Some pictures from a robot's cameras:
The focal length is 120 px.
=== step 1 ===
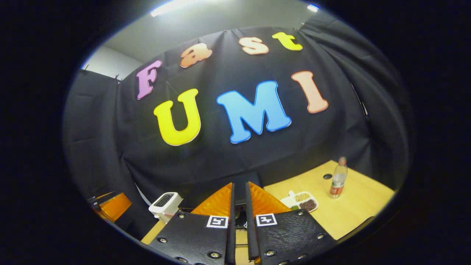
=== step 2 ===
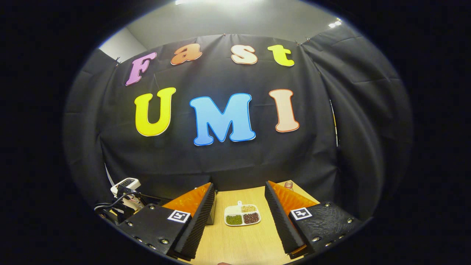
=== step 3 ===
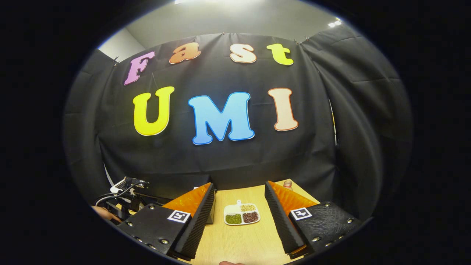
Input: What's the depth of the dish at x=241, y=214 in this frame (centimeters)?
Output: 41.0
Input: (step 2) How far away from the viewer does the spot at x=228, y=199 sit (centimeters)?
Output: 55.8
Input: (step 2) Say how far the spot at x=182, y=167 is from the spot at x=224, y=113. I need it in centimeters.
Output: 42.3
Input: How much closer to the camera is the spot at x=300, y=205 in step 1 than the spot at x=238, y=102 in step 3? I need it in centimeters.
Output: 23.7
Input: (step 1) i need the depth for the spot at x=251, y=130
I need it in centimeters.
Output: 57.6
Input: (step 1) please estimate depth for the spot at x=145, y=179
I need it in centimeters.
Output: 52.9
